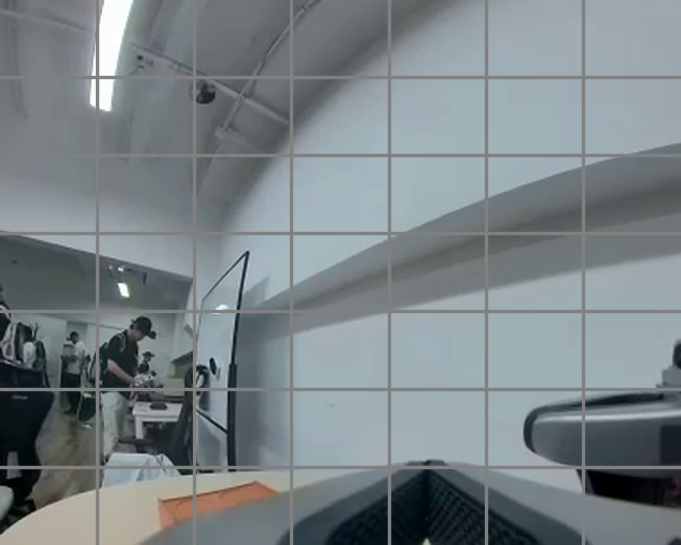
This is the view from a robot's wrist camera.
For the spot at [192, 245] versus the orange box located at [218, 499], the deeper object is the spot at [192, 245].
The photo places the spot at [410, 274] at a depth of 89.5 cm.
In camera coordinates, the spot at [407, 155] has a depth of 85.8 cm.
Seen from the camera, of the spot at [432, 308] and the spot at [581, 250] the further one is the spot at [432, 308].
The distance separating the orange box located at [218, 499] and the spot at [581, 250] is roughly 100.9 cm.
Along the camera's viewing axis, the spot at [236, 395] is 119.8 cm out.
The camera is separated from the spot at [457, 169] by 65.5 cm.
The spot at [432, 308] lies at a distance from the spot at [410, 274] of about 16.1 cm.
